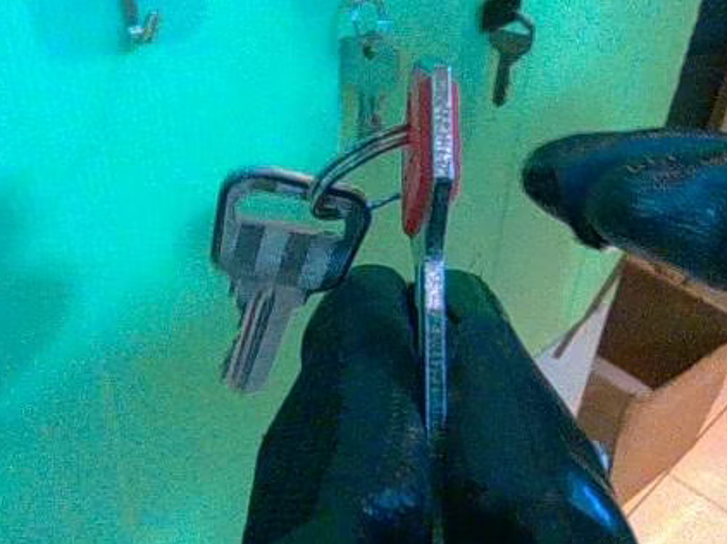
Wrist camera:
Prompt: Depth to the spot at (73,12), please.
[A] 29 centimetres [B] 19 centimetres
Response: [B] 19 centimetres

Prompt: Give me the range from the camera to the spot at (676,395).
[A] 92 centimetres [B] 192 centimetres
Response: [A] 92 centimetres

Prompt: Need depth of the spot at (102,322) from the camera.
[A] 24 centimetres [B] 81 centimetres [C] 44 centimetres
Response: [A] 24 centimetres

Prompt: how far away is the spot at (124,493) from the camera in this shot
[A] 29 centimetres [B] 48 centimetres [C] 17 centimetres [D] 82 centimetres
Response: [A] 29 centimetres

